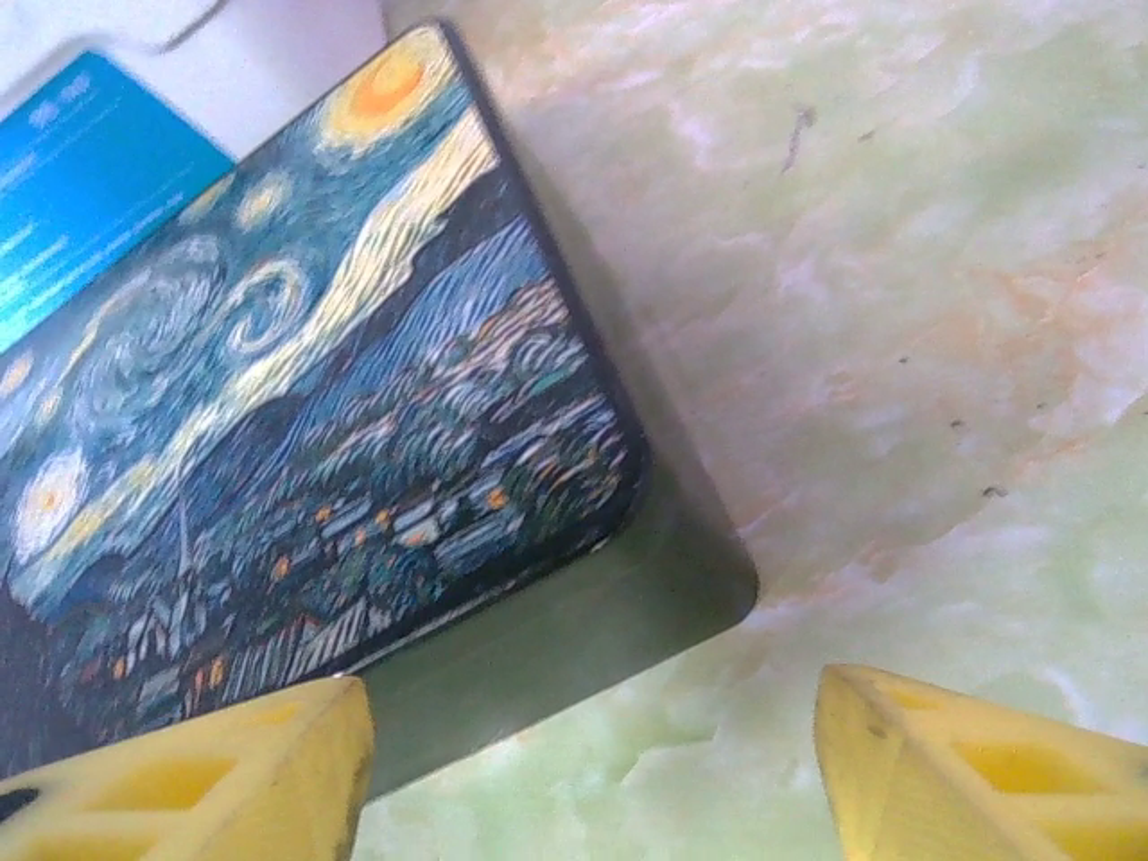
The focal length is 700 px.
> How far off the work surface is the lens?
18.1 cm
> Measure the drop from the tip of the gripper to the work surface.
9.1 cm
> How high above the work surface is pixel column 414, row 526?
8.5 cm
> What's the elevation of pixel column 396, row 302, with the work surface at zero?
8.6 cm
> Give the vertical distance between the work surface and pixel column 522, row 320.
8.5 cm
